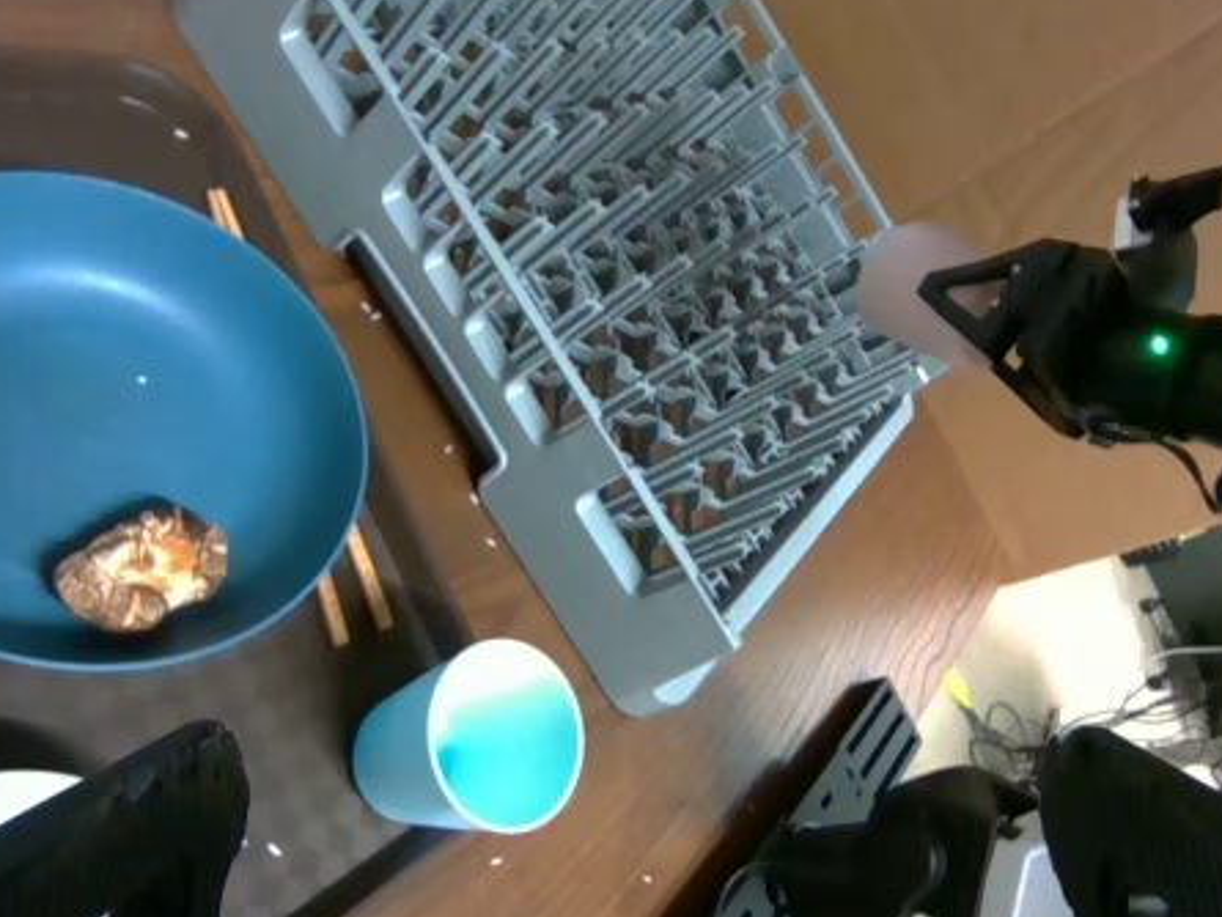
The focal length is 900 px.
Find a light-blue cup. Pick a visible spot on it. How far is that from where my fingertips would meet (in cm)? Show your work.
Where the fingertips would meet: at (643, 772), depth ≈ 9.5 cm
Light-blue cup: at (470, 742), depth ≈ 41.0 cm
Forward = object depth - fingertip depth = 41.0 - 9.5 = 31.5 cm
Right of the fingertips ≈ -8.3 cm
Down from the fingertips ≈ 9.8 cm
Distance = √(forward² + right² + down²) = √(31.5² + (-8.3)² + 9.8²) = 34.0 cm
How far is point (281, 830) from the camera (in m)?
0.367
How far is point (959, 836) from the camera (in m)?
0.459
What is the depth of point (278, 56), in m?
0.454
